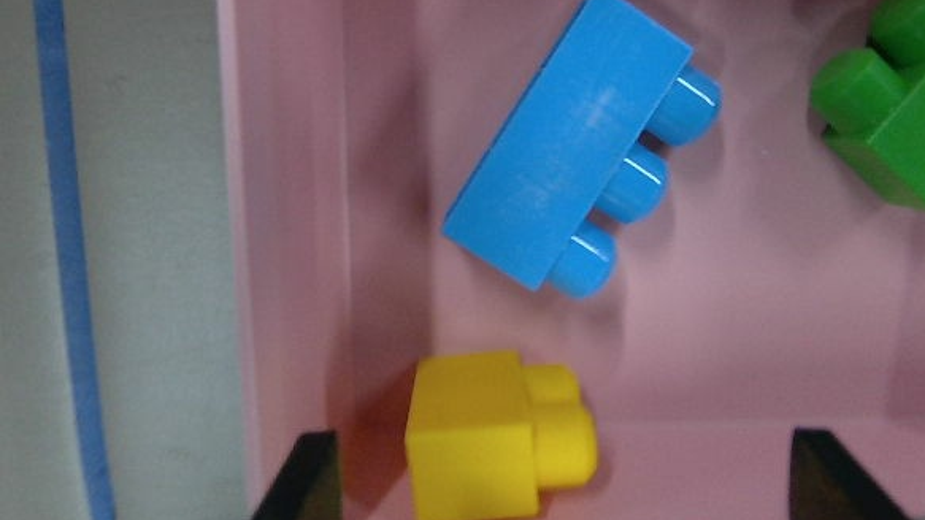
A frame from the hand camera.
The lateral offset of the green brick from the gripper fingertips is 12.8 cm right.
The along-axis distance from the fingertips to the green brick works out to 10.1 cm.
The up/down move of the end effector in its own frame that lines it up with the green brick is 7.0 cm up.
